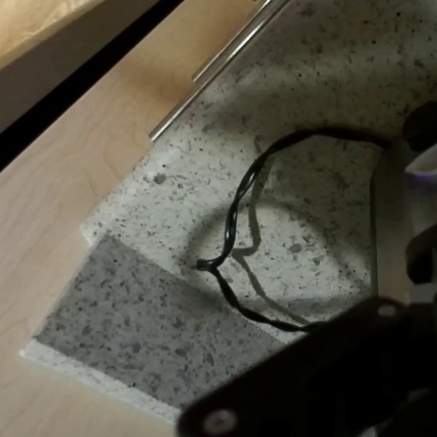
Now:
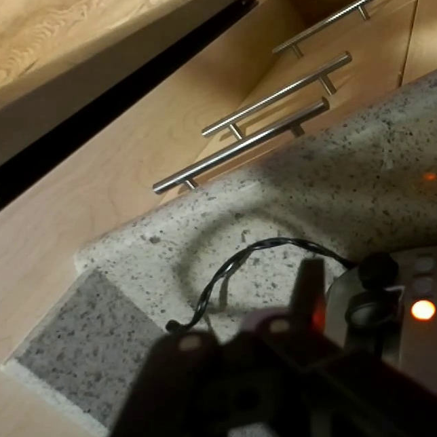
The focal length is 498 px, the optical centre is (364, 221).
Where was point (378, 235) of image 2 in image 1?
[415, 97]
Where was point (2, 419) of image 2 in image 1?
[36, 409]
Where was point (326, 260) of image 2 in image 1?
[361, 151]
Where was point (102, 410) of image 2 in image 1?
[149, 382]
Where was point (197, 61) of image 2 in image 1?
[176, 18]
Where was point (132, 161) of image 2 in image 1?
[124, 124]
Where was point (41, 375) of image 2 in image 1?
[68, 353]
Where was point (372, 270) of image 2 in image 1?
[421, 121]
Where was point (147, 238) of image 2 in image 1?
[151, 179]
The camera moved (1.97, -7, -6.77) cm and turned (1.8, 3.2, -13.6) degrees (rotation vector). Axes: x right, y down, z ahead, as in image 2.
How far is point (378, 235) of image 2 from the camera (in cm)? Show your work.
Same point in image 1: (415, 97)
Lens distortion: small
Without the rotation = (415, 97) rotated by (-1.8, -3.2, 13.6) degrees = (413, 126)
Parallax in y = 126 - 235 = -109 px
Pixels from centre = 126 - 221 = -95 px
Depth = (focal length * move down - pixels from centre * move ahead) / parallax = (498 * (-7) - (-95) * (-6.77)) / (-109) = (-3486 - 643.15) / (-109) = -4129.15 / (-109) = 37.9 cm
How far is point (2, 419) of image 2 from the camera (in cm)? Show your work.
Same point in image 1: (36, 409)
Lens distortion: small
Without the rotation = (36, 409) rotated by (-1.8, -3.2, 13.6) degrees = (-48, 345)
Parallax in y = 345 - 419 = -74 px
Pixels from centre = 345 - 221 = 124 px
Depth = (focal length * move down - pixels from centre * move ahead) / parallax = (498 * (-7) - 124 * (-6.77)) / (-74) = (-3486 - (-839.48)) / (-74) = -2646.52 / (-74) = 35.8 cm
